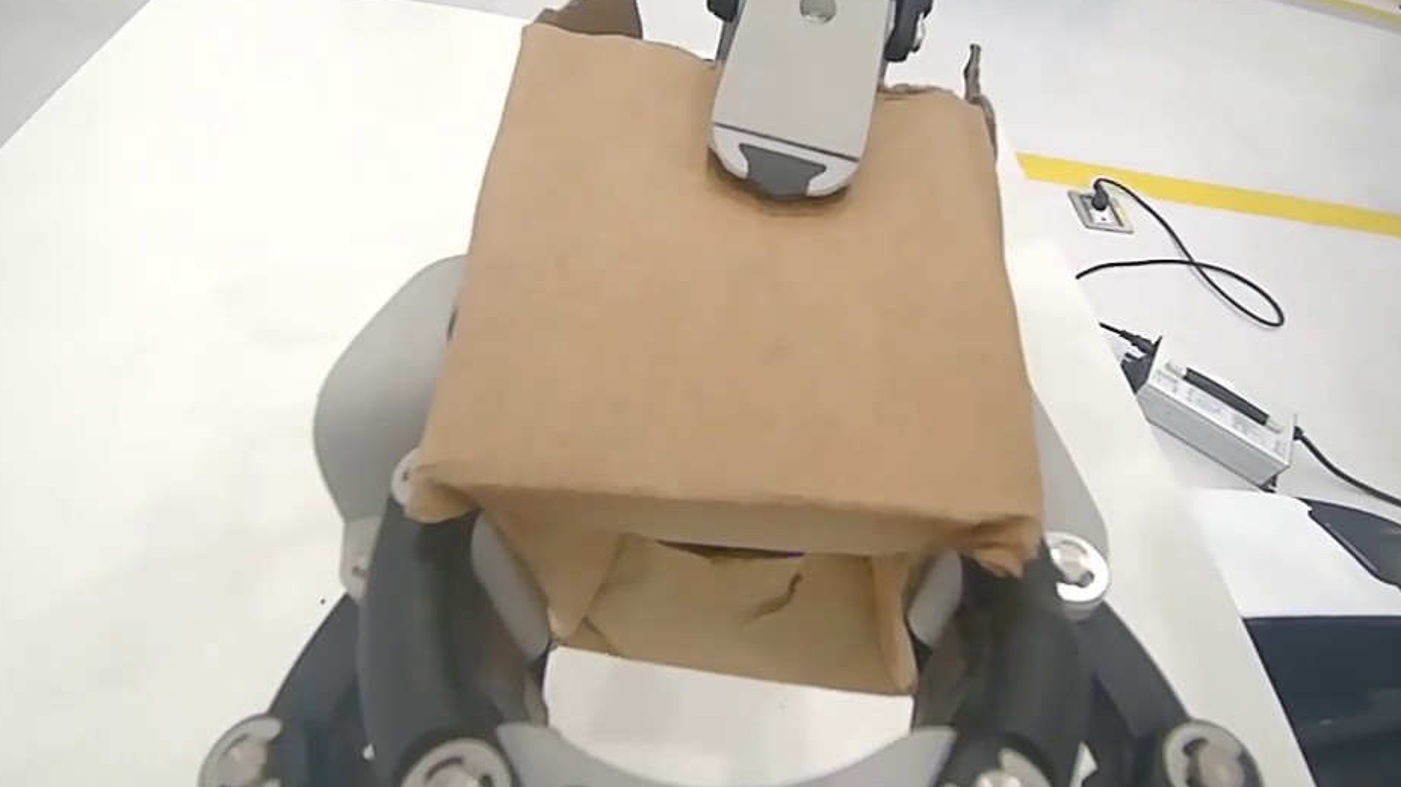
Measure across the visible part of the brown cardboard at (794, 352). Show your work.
Actual size ~ 7.2 cm
Edges: (465, 273), (1031, 409)
Size in pixels = sqrt((1031 - 465)**2 + (409 - 273)**2) = 582 px
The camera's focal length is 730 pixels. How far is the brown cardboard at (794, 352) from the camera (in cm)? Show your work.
Distance = focal length * actual size / size in pixels = 730 * 7.2 / 582 = 9.0 cm
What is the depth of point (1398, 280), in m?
1.639
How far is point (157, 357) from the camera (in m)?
0.288
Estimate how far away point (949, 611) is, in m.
0.087
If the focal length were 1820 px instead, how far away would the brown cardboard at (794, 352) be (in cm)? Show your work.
Distance = focal length * actual size / size in pixels = 1820 * 7.2 / 582 = 22.5 cm
